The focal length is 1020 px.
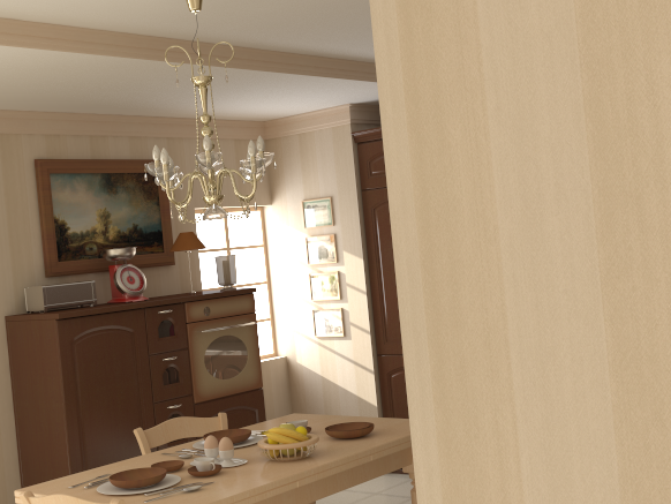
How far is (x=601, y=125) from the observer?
146 cm

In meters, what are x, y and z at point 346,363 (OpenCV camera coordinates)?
(0.07, 0.77, 7.04)

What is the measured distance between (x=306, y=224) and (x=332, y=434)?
3193 millimetres

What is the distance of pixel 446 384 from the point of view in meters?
1.65

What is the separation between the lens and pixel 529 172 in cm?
153

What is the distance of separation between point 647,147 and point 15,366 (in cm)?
478

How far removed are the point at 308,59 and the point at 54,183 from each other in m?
1.67

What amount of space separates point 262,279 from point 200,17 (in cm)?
329

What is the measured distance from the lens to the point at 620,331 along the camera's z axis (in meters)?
1.46

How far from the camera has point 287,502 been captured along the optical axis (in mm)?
3730

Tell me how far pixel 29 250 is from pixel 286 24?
213 cm

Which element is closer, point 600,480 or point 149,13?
point 600,480

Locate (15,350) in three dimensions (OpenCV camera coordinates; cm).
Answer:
(-177, 54, 558)

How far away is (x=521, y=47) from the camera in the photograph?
5.02 feet

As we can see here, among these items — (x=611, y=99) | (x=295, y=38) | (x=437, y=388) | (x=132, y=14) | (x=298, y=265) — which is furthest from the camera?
(x=298, y=265)

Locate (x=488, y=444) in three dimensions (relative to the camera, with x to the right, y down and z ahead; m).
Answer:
(0.24, 0.30, 1.61)

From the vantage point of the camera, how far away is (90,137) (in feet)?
20.2

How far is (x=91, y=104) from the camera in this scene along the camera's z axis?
5783mm

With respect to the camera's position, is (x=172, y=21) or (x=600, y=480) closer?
(x=600, y=480)

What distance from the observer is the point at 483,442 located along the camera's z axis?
1615 mm

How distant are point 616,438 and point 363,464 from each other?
8.83 feet

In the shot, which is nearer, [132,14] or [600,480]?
[600,480]

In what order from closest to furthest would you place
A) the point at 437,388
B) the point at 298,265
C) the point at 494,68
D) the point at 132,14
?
the point at 494,68 < the point at 437,388 < the point at 132,14 < the point at 298,265
